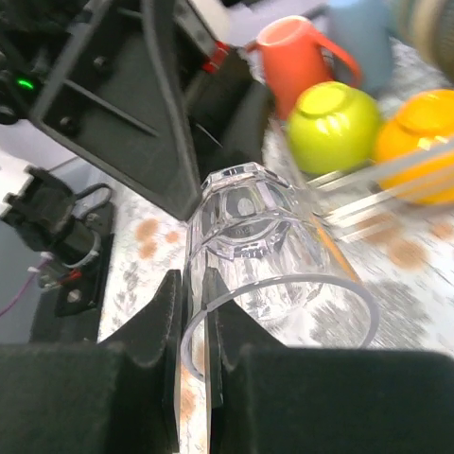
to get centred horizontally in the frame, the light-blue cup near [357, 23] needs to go left.
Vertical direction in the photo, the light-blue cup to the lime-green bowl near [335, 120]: down.
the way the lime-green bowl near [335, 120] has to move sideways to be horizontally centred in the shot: left.
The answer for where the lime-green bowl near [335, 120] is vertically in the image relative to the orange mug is down.
